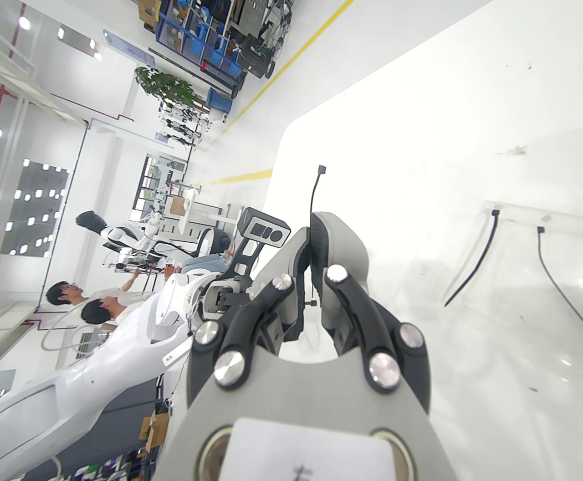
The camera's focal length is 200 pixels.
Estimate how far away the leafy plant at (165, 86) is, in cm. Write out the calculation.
Physical size: about 58.2 cm
Edges: (161, 100), (170, 74)
Size in the image = sqrt((170 - 161)^2 + (100 - 74)^2) = 28 px
Distance from the camera = focal length * physical size / size in the image = 200 * 58.2 / 28 = 415.7 cm
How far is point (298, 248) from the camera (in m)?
0.107
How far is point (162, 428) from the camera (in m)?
3.379
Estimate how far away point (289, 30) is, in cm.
289.3
